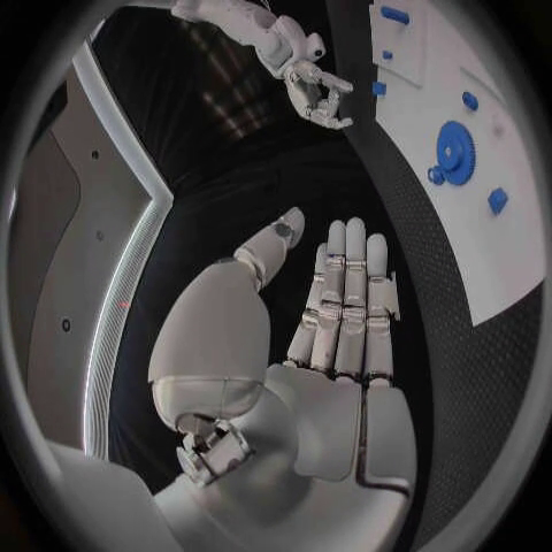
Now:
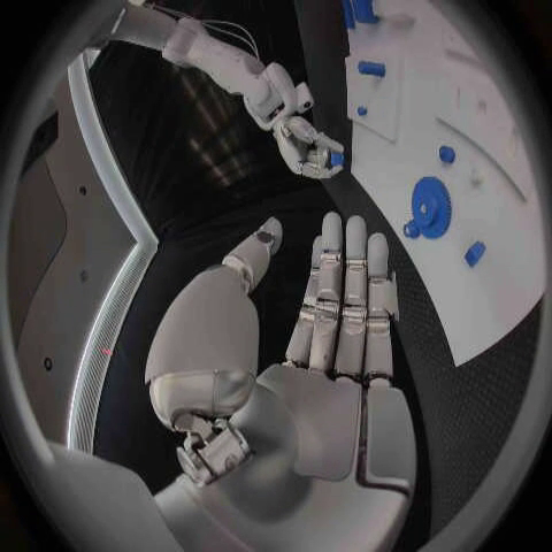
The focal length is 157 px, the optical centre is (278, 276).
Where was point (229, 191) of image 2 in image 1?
[244, 143]
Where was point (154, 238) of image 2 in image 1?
[169, 194]
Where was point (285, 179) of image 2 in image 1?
[304, 131]
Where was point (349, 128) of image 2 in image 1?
[373, 72]
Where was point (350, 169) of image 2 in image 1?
[374, 114]
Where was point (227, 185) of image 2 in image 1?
[241, 137]
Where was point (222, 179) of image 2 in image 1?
[236, 131]
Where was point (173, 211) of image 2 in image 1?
[187, 166]
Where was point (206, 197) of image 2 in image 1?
[221, 150]
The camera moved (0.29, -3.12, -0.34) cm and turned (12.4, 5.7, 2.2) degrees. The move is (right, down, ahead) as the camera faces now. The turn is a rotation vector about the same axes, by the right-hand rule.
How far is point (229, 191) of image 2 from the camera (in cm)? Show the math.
Same point in image 1: (244, 143)
Lens distortion: too large to triangulate
Depth ≈ 130.8 cm
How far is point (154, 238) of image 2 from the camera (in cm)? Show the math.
Same point in image 1: (169, 194)
Lens distortion: too large to triangulate
Depth ≈ 154.5 cm
